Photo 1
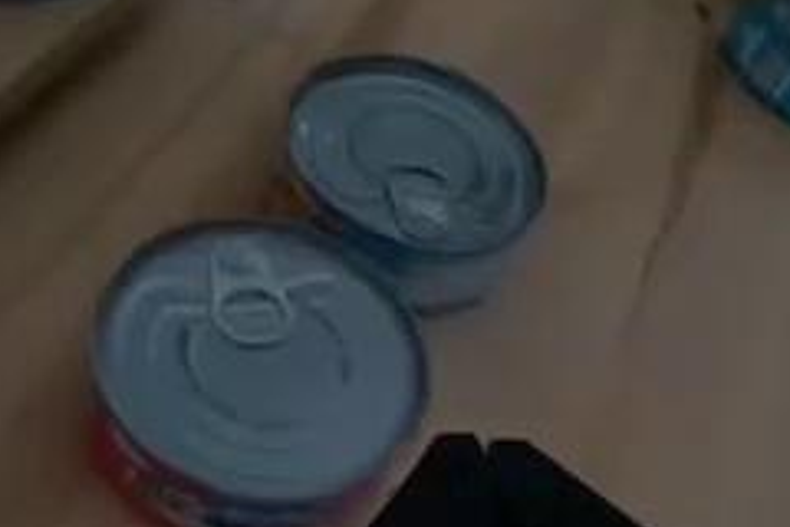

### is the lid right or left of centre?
left

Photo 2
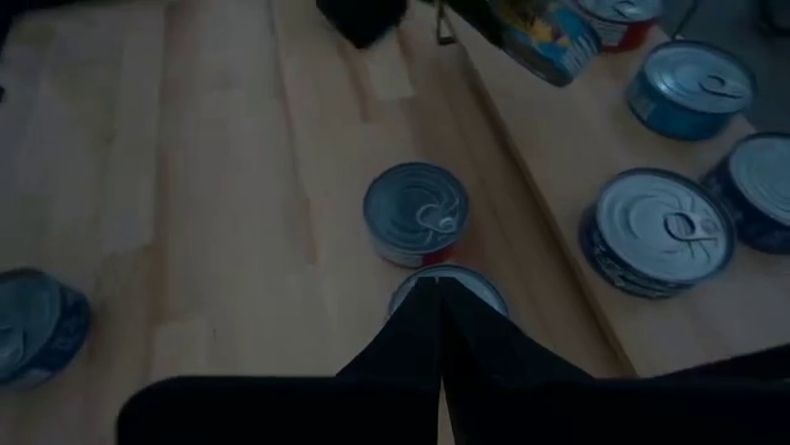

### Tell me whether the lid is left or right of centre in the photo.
right

